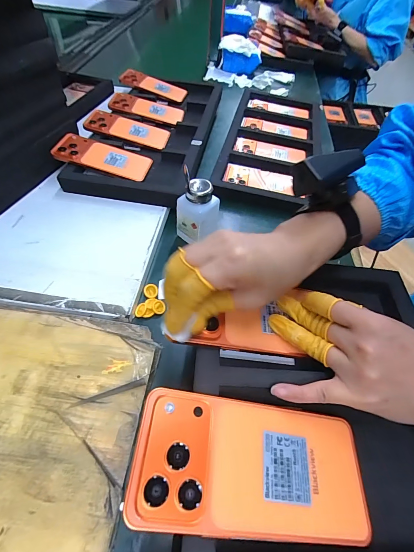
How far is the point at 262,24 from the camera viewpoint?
46.60 inches

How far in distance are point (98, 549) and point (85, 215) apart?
447 mm

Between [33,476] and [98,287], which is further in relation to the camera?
[98,287]

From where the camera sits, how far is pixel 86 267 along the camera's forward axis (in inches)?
17.58

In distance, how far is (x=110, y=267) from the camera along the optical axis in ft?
1.47

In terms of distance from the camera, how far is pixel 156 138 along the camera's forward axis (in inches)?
25.37

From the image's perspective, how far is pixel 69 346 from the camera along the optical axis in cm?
36.6

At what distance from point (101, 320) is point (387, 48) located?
1.35 m

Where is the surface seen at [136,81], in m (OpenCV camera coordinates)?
(-0.188, -0.519, 0.755)

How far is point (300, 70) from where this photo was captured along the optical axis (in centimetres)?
102.3

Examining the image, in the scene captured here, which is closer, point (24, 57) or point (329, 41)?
point (24, 57)

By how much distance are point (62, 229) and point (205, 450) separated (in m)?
0.42

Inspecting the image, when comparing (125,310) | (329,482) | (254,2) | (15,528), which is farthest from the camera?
(254,2)

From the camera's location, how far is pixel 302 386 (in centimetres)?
22.2

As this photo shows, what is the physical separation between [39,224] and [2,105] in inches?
7.00

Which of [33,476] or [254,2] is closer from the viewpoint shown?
[33,476]

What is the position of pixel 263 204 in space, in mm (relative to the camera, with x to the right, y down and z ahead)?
(116, -147, 579)

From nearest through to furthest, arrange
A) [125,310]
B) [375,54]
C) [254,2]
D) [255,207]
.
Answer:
[125,310], [255,207], [375,54], [254,2]

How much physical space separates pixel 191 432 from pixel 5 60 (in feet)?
1.73

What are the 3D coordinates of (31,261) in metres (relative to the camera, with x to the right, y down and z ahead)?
(-0.264, -0.022, 0.441)

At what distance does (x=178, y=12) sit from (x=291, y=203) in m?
1.57

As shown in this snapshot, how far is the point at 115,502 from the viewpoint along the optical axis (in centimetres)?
28.0

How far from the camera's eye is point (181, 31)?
1.48m
